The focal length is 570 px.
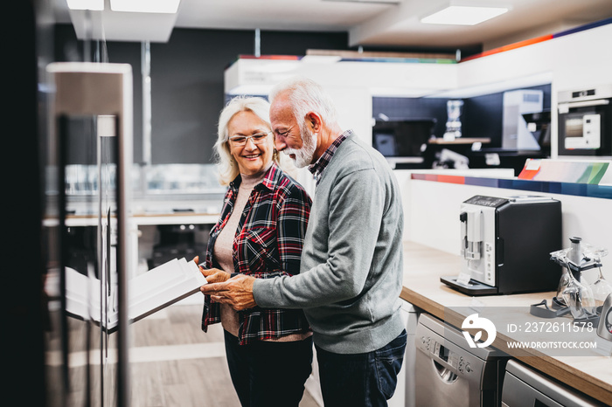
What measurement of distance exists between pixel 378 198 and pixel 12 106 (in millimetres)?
1057

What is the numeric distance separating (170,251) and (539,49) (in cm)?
354

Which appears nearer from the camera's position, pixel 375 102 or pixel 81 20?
pixel 81 20

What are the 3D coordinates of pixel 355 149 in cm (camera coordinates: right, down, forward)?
(12, -14, 144)

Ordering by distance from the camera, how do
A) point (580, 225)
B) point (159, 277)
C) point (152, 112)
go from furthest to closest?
1. point (152, 112)
2. point (580, 225)
3. point (159, 277)

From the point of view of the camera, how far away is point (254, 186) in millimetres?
1641

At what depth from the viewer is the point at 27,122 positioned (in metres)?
0.39

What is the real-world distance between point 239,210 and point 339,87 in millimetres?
3889

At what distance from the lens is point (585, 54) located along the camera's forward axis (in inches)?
162

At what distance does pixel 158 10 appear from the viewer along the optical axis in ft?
13.8

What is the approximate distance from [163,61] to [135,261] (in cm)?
225

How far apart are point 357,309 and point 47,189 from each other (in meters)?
1.10

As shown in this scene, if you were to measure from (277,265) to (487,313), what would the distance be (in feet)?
2.55

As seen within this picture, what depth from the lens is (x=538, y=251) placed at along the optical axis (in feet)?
7.13

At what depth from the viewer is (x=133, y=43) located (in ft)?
19.4

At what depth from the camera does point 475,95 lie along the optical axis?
257 inches

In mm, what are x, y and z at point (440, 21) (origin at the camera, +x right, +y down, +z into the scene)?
(1093, -1484, 4660)

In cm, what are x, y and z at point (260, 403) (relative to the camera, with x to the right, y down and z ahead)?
(-12, 56, 159)

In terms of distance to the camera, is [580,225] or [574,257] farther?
[580,225]

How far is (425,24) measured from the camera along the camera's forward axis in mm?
5289

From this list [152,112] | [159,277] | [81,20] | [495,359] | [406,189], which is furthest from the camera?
[152,112]

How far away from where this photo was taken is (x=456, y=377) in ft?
6.24

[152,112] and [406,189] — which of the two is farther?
[152,112]
